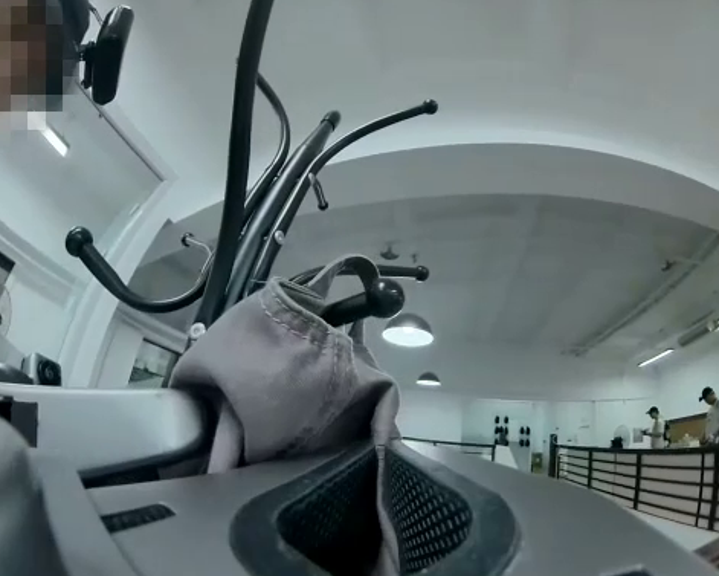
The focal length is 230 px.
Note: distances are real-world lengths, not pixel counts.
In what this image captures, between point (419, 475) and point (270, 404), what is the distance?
0.07 metres

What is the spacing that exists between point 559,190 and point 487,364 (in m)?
4.76

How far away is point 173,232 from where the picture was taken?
1259 mm

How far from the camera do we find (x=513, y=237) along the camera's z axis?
2.31 m

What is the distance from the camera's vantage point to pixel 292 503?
0.162ft

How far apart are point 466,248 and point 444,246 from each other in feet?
0.85

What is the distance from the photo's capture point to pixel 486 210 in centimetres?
214.6

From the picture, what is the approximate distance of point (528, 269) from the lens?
2593mm

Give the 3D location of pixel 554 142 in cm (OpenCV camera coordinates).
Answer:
(60.3, -49.5, 54.7)

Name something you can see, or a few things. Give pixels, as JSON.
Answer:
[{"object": "cap", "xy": [289, 370]}]

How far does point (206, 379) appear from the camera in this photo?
99 millimetres

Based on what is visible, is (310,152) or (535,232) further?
(535,232)

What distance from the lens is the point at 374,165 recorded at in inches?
31.14

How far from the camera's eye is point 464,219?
2293mm

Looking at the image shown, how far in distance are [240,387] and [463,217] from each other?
8.498ft

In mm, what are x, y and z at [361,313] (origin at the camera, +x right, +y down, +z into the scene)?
(1, 14, 127)

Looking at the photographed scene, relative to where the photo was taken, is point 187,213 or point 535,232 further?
point 535,232

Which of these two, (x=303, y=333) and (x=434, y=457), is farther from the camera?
(x=303, y=333)
